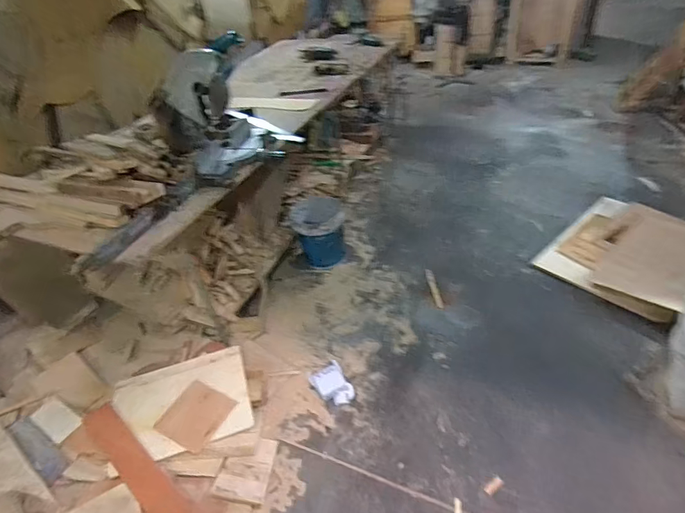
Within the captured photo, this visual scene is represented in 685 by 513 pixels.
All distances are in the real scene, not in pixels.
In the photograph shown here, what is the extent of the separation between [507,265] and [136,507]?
1.792 metres

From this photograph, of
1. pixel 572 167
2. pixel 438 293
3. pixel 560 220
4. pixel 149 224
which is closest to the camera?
pixel 149 224

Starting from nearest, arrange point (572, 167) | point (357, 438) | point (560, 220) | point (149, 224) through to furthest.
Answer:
point (149, 224) < point (357, 438) < point (560, 220) < point (572, 167)

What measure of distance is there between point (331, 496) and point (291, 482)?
0.494ft

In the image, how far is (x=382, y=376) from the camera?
172.1 centimetres

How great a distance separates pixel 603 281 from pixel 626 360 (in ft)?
1.300

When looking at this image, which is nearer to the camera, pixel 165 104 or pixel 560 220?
pixel 165 104

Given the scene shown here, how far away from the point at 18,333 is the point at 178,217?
1405 millimetres

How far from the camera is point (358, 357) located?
5.909 feet

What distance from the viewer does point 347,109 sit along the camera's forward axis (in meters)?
2.560

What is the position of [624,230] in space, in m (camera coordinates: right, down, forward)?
(1.363, -0.126, 2.021)

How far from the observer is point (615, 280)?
1.830m

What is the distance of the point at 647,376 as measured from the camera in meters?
1.509

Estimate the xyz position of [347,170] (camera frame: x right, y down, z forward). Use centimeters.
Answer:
(2.9, -52.2, 254.8)

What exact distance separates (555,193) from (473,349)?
120.9 centimetres

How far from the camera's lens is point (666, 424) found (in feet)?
4.589

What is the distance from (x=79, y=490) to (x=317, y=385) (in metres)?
0.921

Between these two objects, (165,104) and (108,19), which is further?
(108,19)

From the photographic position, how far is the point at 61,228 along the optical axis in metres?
1.593

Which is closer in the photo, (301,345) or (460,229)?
(301,345)

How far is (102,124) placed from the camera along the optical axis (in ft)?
7.378

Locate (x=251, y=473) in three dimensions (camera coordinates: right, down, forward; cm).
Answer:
(-31.7, 75.9, 146.0)

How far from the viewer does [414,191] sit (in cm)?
258.6
